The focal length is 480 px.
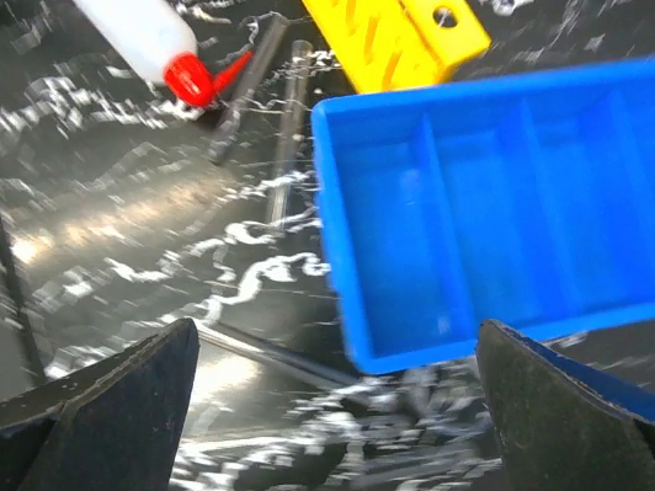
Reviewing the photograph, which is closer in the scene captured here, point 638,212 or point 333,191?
point 333,191

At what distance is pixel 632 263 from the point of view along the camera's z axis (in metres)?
0.40

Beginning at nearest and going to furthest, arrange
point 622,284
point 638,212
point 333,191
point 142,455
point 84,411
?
point 84,411 → point 142,455 → point 333,191 → point 638,212 → point 622,284

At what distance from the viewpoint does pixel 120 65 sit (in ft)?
1.45

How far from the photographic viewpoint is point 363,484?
15.09 inches

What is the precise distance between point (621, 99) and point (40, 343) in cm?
52.3

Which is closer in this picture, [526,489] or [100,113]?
[526,489]

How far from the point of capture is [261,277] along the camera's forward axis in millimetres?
412

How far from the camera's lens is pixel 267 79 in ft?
1.47

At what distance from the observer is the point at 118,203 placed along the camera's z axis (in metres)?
0.42

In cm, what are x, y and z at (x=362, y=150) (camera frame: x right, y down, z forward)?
(3.1, -8.3, 43.1)

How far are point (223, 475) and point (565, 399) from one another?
0.35 m

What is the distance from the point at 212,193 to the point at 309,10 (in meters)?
0.20

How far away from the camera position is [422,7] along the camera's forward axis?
36.9 centimetres

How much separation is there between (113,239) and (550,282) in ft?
1.19

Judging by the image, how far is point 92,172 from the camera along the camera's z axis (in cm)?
42.1

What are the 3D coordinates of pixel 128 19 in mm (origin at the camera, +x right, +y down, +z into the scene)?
(-159, -181, 396)

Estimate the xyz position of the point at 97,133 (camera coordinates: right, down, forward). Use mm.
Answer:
(-200, -97, 428)

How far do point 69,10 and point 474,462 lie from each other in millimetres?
536

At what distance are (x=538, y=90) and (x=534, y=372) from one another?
1.094ft

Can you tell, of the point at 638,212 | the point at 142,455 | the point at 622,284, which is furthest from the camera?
the point at 622,284

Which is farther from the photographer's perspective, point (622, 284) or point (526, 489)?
point (622, 284)

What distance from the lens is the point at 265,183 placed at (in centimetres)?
42.9
